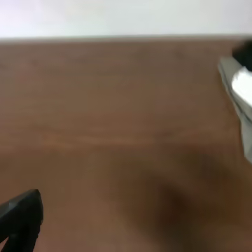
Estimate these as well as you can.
Say the depth of the spot at pixel 92,141. In cm, please.
It's about 38.1 centimetres away.
Say the depth of the spot at pixel 77,164. In cm, please.
It's about 35.5 centimetres away.
Say the depth of the spot at pixel 41,140. In cm, please.
It's about 39.1 centimetres away.
